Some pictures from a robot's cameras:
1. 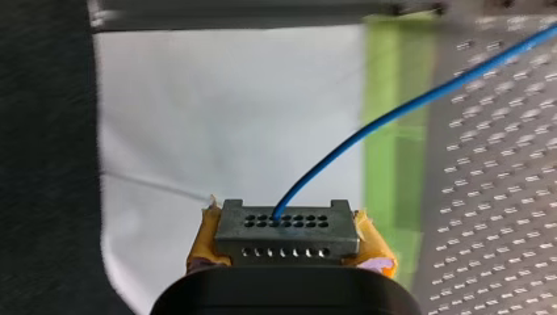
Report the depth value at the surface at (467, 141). 31.9 cm
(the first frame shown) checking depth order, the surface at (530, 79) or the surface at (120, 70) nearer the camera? the surface at (530, 79)
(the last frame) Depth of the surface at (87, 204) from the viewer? 50.5 cm
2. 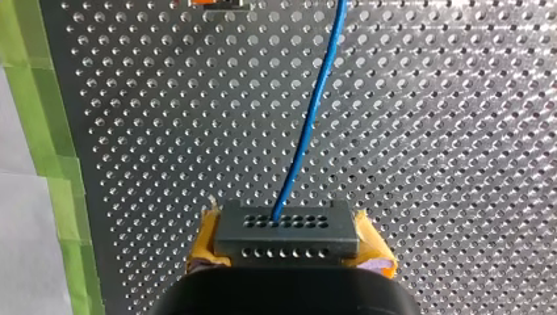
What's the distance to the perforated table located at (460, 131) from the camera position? 39.2 cm
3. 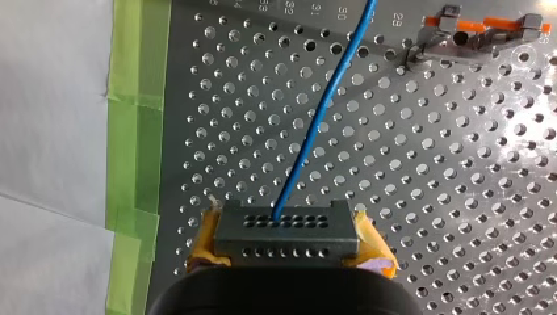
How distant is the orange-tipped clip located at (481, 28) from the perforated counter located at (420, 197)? 19.2 cm
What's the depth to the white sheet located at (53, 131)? 35.8 cm
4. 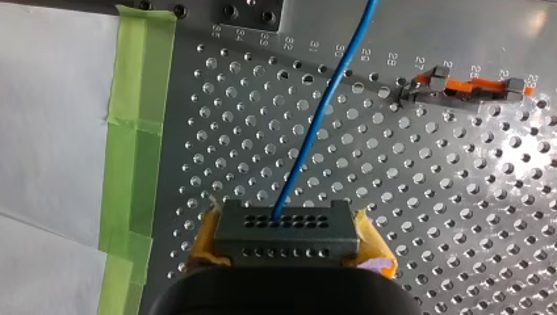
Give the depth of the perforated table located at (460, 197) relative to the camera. 30.7 cm
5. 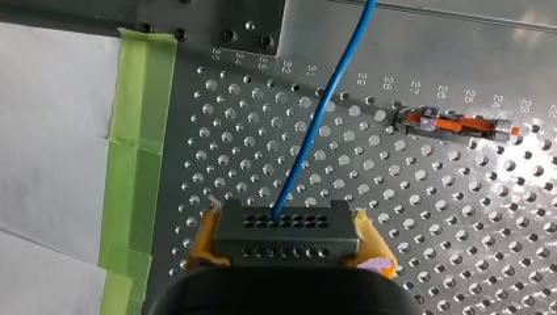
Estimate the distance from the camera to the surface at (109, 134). 35.1 cm
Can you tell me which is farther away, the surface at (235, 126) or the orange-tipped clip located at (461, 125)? the surface at (235, 126)
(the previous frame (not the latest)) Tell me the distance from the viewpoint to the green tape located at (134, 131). 34.4 cm
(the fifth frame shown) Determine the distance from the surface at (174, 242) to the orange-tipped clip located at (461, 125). 27.4 cm
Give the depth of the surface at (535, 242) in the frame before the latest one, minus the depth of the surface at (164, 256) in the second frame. -17.2 cm
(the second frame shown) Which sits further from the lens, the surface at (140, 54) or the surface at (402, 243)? the surface at (402, 243)
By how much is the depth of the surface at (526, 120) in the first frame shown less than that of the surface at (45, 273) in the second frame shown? 20.2 cm
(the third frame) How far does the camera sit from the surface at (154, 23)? 32.0 cm
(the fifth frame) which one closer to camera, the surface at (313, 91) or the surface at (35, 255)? the surface at (313, 91)
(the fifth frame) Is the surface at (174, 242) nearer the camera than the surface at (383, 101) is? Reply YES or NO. NO
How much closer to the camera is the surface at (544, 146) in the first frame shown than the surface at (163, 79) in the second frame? 8.3 cm
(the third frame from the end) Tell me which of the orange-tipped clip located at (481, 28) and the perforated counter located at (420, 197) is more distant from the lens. the perforated counter
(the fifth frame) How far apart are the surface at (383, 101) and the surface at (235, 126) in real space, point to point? 12.1 cm
